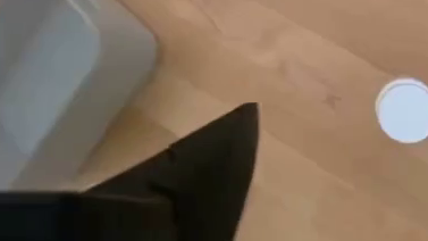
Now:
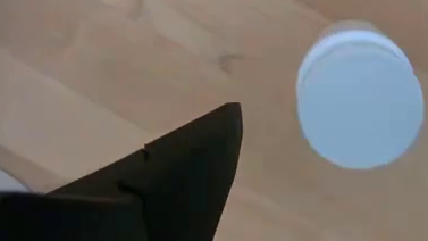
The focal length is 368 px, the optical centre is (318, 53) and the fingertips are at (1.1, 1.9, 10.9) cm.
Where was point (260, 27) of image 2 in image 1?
[352, 81]
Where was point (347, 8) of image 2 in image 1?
[403, 69]
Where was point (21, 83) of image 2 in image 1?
[213, 111]
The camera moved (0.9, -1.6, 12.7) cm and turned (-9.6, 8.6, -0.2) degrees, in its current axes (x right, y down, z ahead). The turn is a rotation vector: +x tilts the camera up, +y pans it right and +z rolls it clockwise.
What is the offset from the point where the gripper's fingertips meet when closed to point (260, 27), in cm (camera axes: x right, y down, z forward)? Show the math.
In image 1: (352, 81)
Lens distortion: small
Without the rotation = (352, 81) rotated by (9.6, -8.6, 0.2) degrees = (297, 19)
Parallax in x = 297 - 260 = 37 px
Pixels from centre = 297 - 318 = -21 px
Depth = (focal length * move right - pixels from centre * move ahead) / parallax = (368 * 0.9 - (-21) * 12.7) / 37 = (331.2 - (-266.7)) / 37 = 597.9 / 37 = 16.2 cm
Right of the camera = (x - centre x) * depth / focal length = (260 - 318) * 16.2 / 368 = -2.6 cm
Down from the camera = (y - centre y) * depth / focal length = (27 - 53) * 16.2 / 368 = -1.1 cm
Offset = (right, down, depth) - fingertips = (-2.6, -1.1, 16.2) - (1.1, 1.9, 10.9) = (-3.7, -3.0, 5.3) cm
If I closed now, would that point be between the fingertips? no
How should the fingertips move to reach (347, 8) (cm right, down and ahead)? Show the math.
In image 1: (403, 69)
Lens distortion: small
Without the rotation = (403, 69) rotated by (9.6, -8.6, 0.2) degrees = (347, 8)
Parallax in x = 347 - 347 = 0 px, too small to triangulate
Depth by eye: about 16.6 cm
Right of the camera = (x - centre x) * depth / focal length = (347 - 318) * 16.6 / 368 = 1.3 cm
Down from the camera = (y - centre y) * depth / focal length = (8 - 53) * 16.6 / 368 = -2.0 cm
Offset = (right, down, depth) - fingertips = (1.3, -2.0, 16.6) - (1.1, 1.9, 10.9) = (0.2, -3.9, 5.7) cm
If I closed now, would that point be between the fingertips? no
